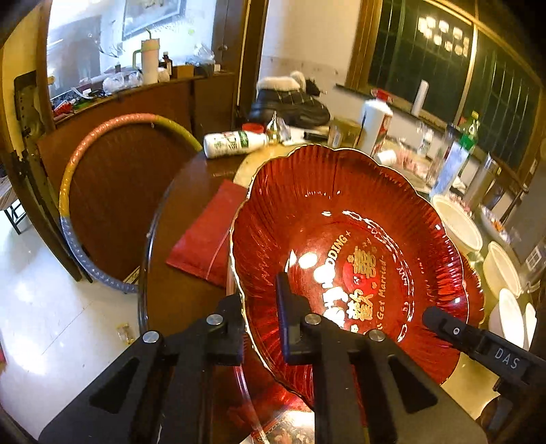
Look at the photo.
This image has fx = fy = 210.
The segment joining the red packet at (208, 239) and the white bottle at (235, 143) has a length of 246 millimetres.
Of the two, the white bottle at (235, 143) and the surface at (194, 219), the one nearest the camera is the surface at (194, 219).
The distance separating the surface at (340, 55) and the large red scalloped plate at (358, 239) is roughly 1718 millimetres.
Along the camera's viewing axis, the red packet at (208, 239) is 255 millimetres out.
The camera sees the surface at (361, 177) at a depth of 182 millimetres.
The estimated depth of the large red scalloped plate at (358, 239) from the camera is 172 millimetres.
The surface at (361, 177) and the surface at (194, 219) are 229 millimetres apart.
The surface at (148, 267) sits 230 millimetres from the camera.
